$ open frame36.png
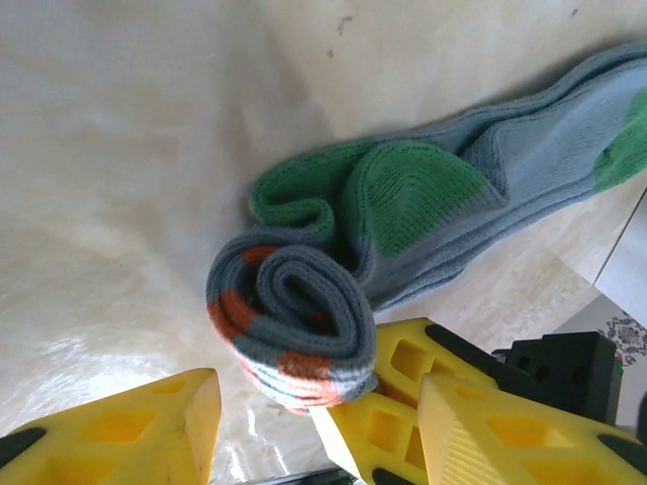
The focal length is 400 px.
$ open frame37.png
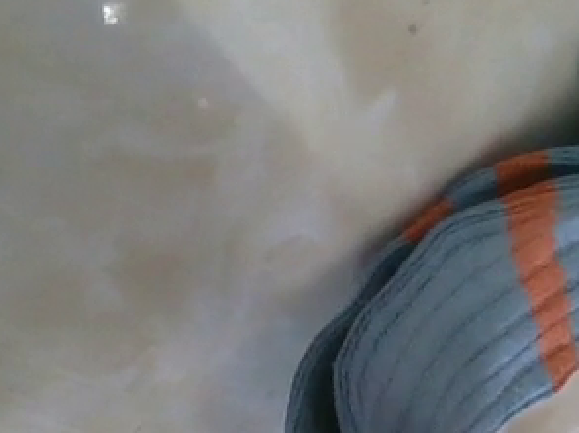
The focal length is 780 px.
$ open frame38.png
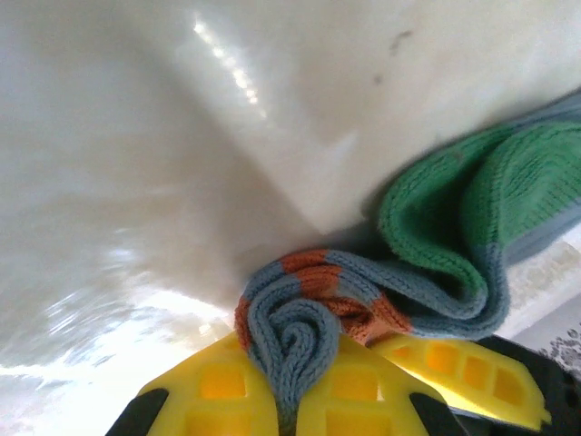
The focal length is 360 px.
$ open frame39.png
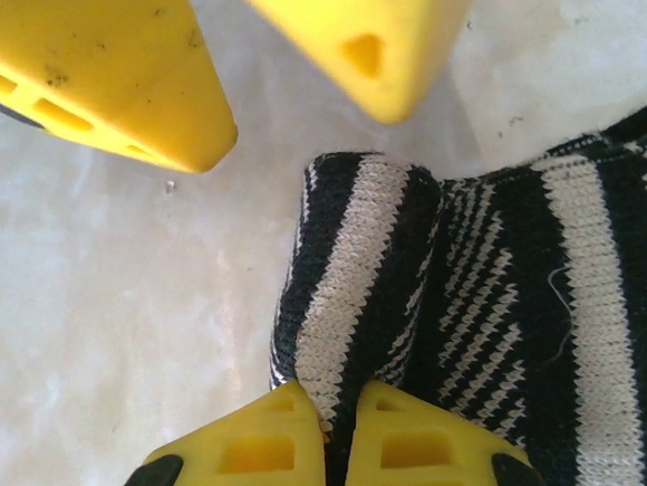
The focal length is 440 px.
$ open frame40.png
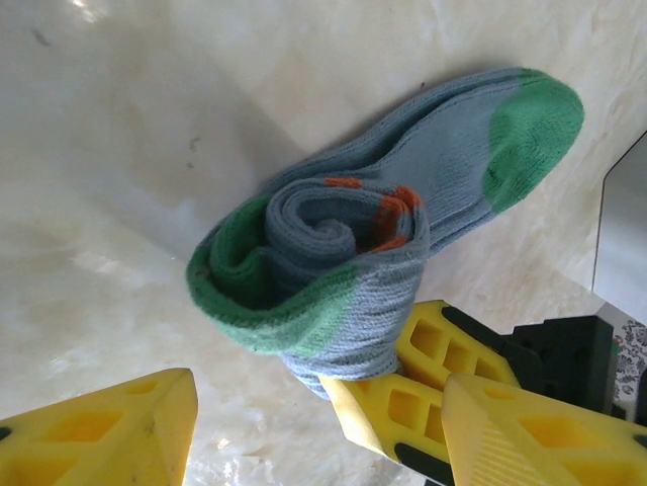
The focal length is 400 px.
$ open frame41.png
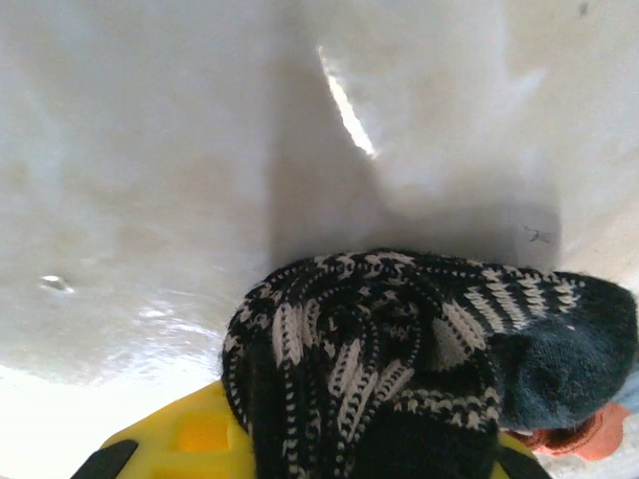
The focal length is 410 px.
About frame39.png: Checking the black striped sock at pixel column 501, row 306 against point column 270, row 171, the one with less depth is the black striped sock at pixel column 501, row 306.
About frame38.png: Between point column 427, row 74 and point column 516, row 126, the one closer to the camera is point column 427, row 74.
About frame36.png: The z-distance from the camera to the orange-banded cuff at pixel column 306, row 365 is 84 mm.
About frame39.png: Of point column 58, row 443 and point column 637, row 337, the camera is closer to point column 637, row 337.
